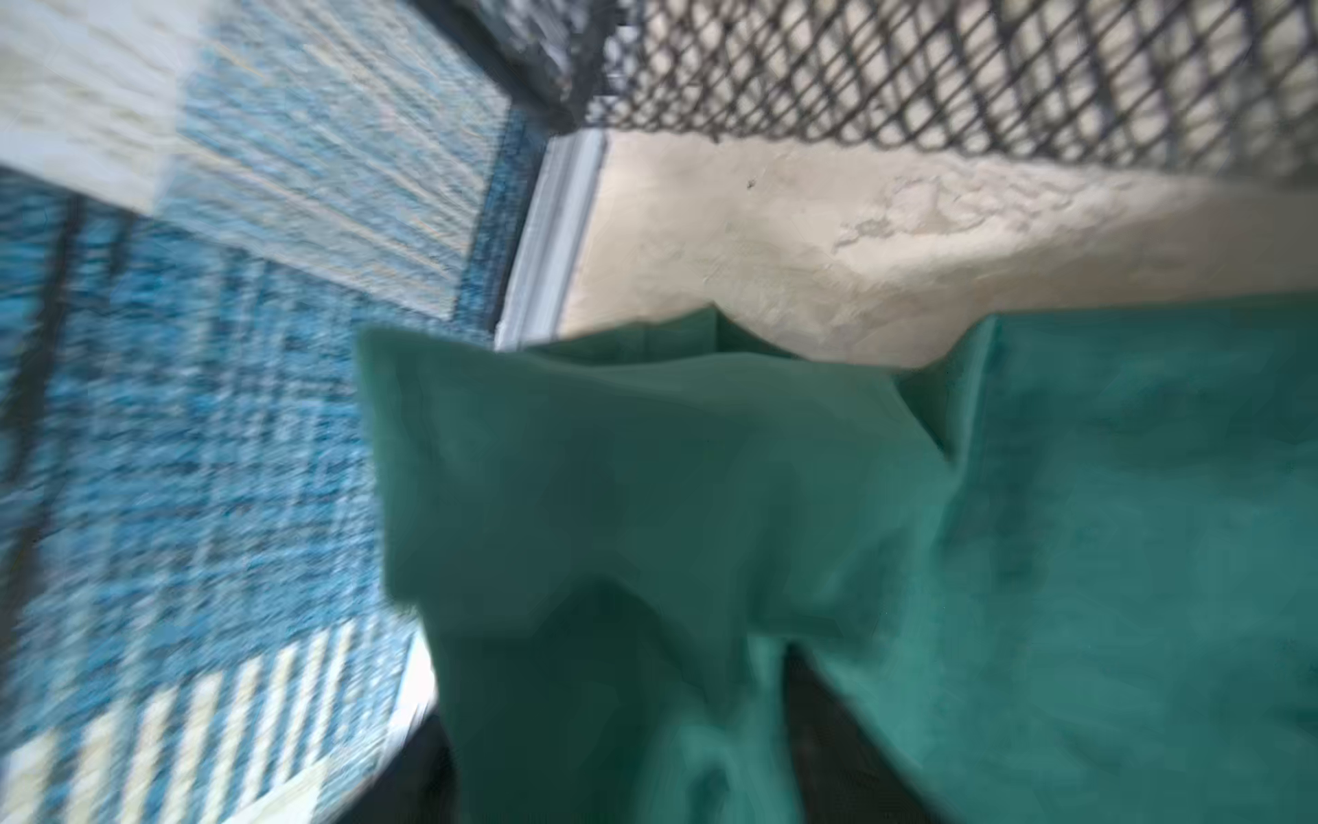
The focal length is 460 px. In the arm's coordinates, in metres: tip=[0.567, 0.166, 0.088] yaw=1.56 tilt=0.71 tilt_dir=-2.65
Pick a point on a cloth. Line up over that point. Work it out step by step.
Cloth: at (1059, 667)
Spot straight below the gripper: (702, 588)
Offset right in the picture ≈ 0.090 m
Offset up in the picture ≈ -0.009 m
Picture right, in the arm's axes = (cos(yaw), sin(yaw)) = (cos(1.56), sin(1.56)) = (0.011, 1.000)
Picture up, in the arm's axes = (-sin(yaw), cos(yaw)) = (-1.000, 0.011)
Move = offset right * picture right + offset up * picture up = 0.090 * (0.011, 1.000) + (-0.009) * (-1.000, 0.011) = (0.010, 0.090) m
Target = tip + move = (0.567, 0.166) + (0.010, 0.090) = (0.577, 0.256) m
Length of the move = sqrt(0.010^2 + 0.090^2) = 0.091 m
Lined up before the move (within 0.02 m)? 0.091 >= 0.02, so no
